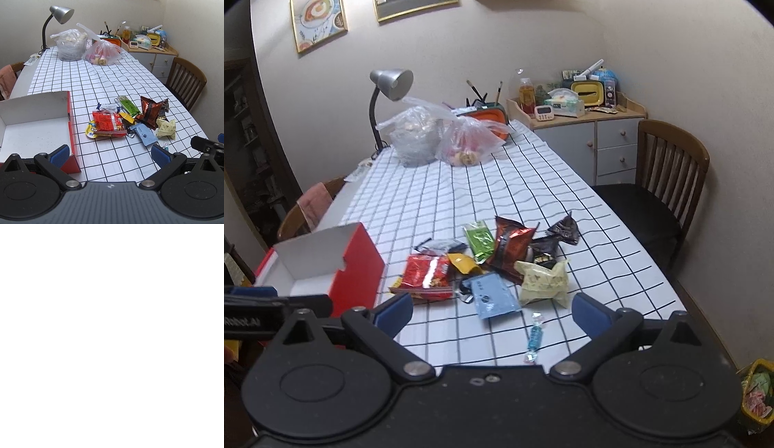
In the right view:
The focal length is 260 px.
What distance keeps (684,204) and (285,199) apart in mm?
3716

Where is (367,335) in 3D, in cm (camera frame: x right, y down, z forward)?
(-4.0, 3.1, 6.9)

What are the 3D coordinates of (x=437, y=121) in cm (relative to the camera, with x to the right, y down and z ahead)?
(-20.0, -40.1, 83.2)

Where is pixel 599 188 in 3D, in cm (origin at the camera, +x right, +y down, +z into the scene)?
(49.1, -21.4, 111.9)

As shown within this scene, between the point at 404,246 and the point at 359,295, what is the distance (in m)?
0.17

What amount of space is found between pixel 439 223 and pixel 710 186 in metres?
0.98

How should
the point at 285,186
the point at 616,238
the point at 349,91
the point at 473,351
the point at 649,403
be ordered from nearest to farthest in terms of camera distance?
the point at 649,403 → the point at 473,351 → the point at 616,238 → the point at 349,91 → the point at 285,186

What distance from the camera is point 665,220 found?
882 mm

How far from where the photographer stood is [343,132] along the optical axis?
107.1 centimetres

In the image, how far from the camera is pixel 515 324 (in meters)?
0.34

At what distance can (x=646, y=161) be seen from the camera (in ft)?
3.45

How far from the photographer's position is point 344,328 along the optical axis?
7.7 cm

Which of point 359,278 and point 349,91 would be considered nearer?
point 359,278

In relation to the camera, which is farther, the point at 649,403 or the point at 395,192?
the point at 395,192

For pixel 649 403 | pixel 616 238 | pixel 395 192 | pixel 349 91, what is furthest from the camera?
pixel 349 91

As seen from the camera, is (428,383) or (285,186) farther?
(285,186)

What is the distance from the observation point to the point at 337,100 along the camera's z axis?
96.8cm

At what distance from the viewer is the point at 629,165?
1.10 meters

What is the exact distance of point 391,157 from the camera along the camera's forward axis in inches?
39.08

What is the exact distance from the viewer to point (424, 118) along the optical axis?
2.697 ft

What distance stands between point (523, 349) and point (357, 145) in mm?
1259

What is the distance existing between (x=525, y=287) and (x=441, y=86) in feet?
3.60

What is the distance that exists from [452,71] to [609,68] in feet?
2.76
